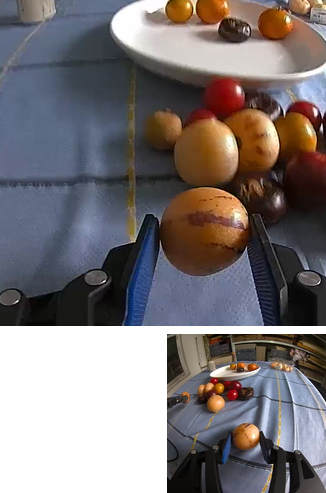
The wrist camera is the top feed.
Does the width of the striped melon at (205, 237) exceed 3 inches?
Nope
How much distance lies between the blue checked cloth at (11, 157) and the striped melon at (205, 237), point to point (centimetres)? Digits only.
17.6
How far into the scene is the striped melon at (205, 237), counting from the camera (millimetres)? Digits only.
102
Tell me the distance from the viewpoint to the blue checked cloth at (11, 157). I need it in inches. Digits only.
7.6
